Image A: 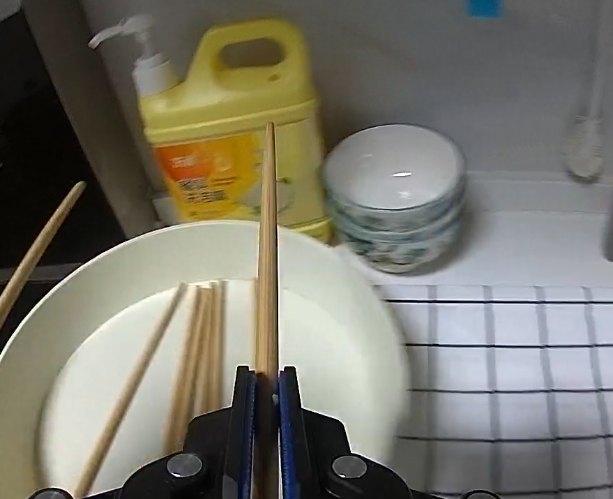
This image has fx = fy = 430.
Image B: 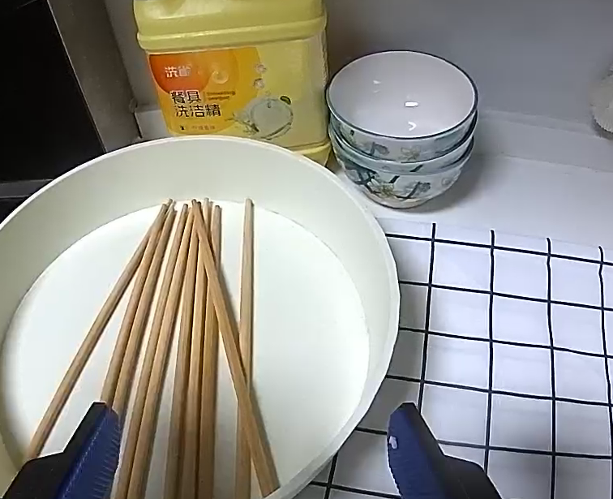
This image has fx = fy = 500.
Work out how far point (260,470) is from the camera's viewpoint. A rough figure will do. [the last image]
0.26 meters
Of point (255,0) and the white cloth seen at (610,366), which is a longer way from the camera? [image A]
Point (255,0)
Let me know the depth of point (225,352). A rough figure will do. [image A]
0.31 meters
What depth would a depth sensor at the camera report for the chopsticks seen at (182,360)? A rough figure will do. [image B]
0.30 meters
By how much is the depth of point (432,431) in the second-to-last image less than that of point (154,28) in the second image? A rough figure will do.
0.06 meters
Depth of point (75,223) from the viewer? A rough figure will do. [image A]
0.40 meters
